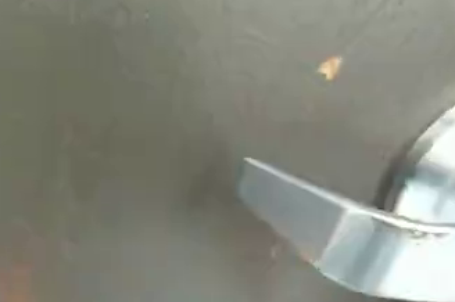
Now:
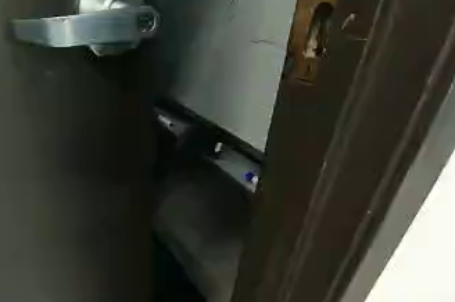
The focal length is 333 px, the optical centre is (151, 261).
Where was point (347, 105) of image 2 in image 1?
out of view
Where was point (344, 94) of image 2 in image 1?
out of view
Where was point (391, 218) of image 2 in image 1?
out of view
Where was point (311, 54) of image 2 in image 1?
out of view
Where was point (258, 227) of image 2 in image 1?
out of view
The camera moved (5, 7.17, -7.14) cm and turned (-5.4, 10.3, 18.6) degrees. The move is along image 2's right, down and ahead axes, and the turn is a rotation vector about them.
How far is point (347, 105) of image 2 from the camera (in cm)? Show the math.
Match in image 1: out of view, so can't triangulate
Estimated depth ≈ 22.7 cm
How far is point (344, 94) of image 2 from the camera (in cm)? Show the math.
Match in image 1: out of view, so can't triangulate
Estimated depth ≈ 22.5 cm
